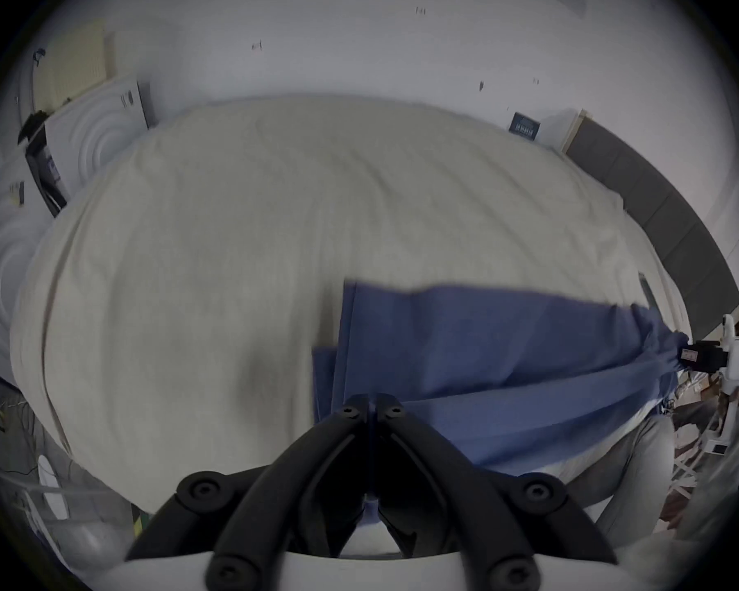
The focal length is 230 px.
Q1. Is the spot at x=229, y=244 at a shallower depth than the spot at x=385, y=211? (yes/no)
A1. yes

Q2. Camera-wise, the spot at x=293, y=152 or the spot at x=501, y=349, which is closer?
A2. the spot at x=501, y=349

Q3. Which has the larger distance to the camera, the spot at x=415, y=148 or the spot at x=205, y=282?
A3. the spot at x=415, y=148

